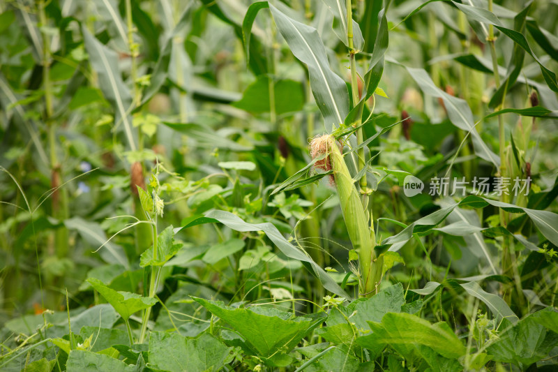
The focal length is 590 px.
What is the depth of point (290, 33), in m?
1.08
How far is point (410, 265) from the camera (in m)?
1.30
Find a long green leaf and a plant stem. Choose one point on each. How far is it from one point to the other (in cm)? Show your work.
Long green leaf: at (277, 241), depth ≈ 97.2 cm
Plant stem: at (151, 284), depth ≈ 102.0 cm
Difference in the image plane ≈ 23.2 cm
Depth difference = 102.0 - 97.2 = 4.8 cm
Total distance = √(difference in the image plane² + depth difference²) = √(23.2² + 4.8²) = 23.7 cm
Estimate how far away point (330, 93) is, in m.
1.07
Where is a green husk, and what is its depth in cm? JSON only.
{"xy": [352, 214], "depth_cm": 97.3}
